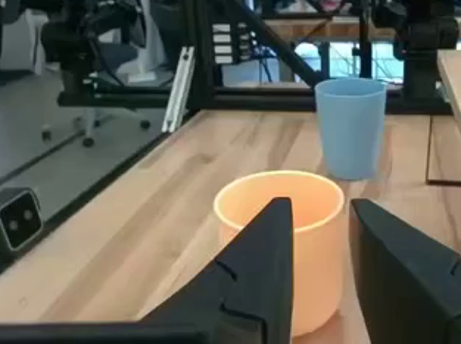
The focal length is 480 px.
the depth move for the orange mug to reach the blue cup, relative to the camera, is farther
Toward the orange mug, the blue cup must move in the image in this vertical direction: down.
